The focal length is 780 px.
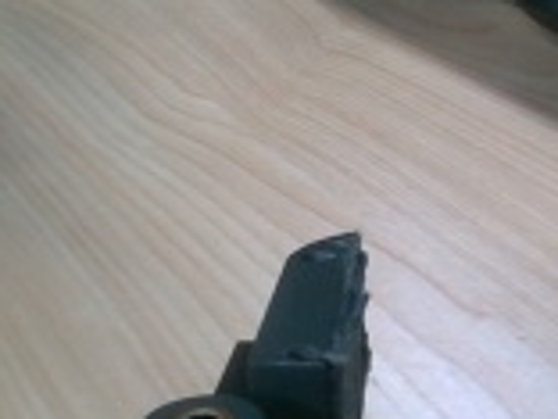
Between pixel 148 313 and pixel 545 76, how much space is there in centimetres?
15.4

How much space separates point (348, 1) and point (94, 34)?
12.2 centimetres

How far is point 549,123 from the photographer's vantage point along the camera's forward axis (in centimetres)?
24.6

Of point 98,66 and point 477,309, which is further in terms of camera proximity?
point 98,66

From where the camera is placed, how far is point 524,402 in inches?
7.28

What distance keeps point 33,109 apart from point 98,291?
0.394ft

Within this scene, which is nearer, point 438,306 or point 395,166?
point 438,306

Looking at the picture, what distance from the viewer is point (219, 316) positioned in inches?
9.39

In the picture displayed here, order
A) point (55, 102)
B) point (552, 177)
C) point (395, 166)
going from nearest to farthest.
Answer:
point (552, 177) < point (395, 166) < point (55, 102)

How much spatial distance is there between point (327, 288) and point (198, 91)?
0.241 metres

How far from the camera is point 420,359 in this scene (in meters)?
0.204

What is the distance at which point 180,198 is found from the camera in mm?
281

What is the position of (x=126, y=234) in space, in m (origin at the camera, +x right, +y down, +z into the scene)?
(-0.050, 0.009, 0.278)

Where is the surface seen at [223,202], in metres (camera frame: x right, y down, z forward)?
(-0.018, -0.002, 0.273)

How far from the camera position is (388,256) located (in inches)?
9.13

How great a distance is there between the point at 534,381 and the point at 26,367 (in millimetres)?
155

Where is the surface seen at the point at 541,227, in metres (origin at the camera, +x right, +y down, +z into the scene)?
(0.077, 0.005, 0.219)

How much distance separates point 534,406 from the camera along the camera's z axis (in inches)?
7.22

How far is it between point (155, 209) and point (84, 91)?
91mm

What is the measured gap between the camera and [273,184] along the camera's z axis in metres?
0.270

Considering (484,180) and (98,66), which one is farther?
(98,66)

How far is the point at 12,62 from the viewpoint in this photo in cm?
38.4

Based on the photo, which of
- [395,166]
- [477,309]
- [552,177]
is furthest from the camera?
[395,166]
